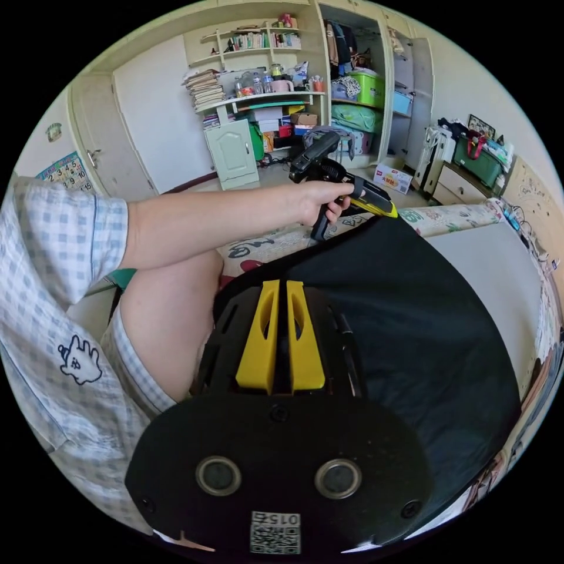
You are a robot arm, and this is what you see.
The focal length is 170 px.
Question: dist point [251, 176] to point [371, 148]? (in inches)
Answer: 96.3 in

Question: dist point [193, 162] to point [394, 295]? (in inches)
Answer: 160.0 in

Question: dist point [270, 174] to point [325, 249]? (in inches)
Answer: 118.0 in

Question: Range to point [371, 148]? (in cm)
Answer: 233.1 cm or so.

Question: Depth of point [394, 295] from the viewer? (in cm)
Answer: I'd say 33.8 cm.

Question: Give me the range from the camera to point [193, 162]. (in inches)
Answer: I'd say 101.8 in.

